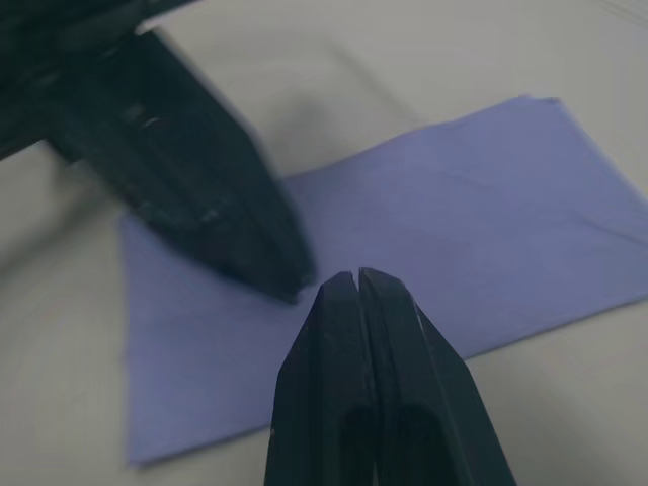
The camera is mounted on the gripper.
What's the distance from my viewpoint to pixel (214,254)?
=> 8.9 centimeters
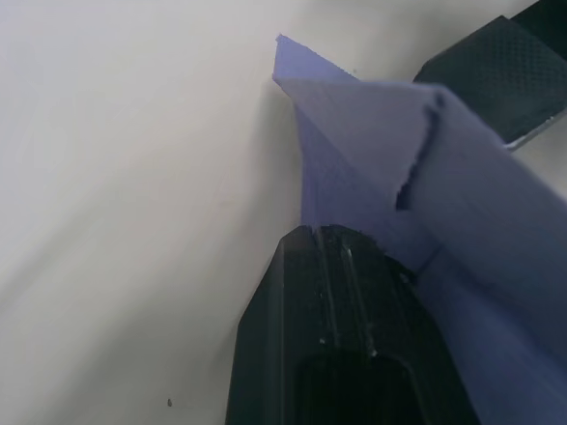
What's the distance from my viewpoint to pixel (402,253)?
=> 8.3 centimeters
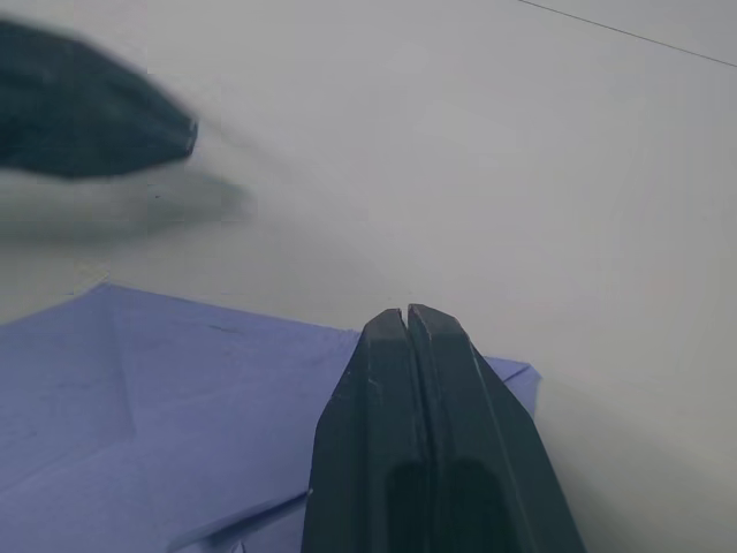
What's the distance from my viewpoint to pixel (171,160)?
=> 12.6 centimeters
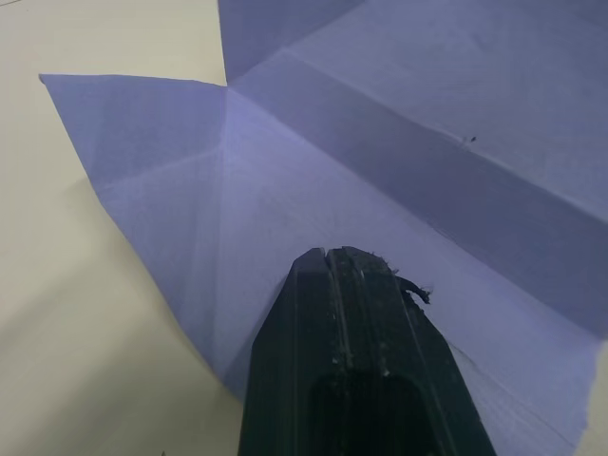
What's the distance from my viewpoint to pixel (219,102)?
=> 12.4 centimeters
